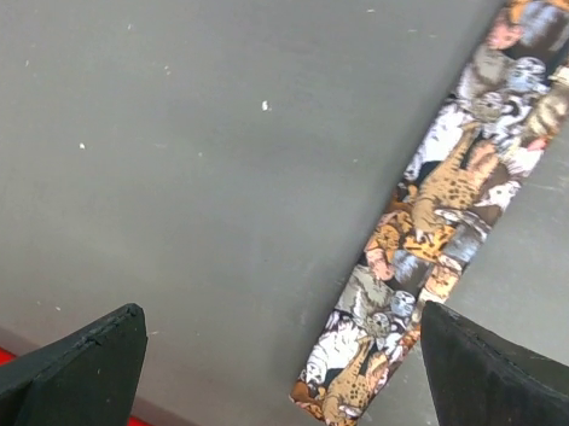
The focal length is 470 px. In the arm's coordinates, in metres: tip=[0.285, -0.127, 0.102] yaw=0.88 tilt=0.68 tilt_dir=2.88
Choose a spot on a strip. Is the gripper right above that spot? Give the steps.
Strip: at (565, 17)
Going straight down, the gripper lands at: (342, 249)
Offset right in the picture ≈ 0.083 m
Offset up in the picture ≈ 0.096 m
Picture right, in the arm's axes = (cos(yaw), sin(yaw)) = (cos(0.88), sin(0.88)) = (0.637, 0.771)
Picture up, in the arm's axes = (-sin(yaw), cos(yaw)) = (-0.771, 0.637)
Move = offset right × picture right + offset up × picture up = 0.083 × (0.637, 0.771) + 0.096 × (-0.771, 0.637) = (-0.021, 0.125) m
New position = tip + move = (0.285, -0.127) + (-0.021, 0.125) = (0.264, -0.002) m
Length of the move = √((-0.021)² + 0.125²) = 0.127 m
Lined up (within 0.02 m)? 0.127 ≥ 0.02, so no
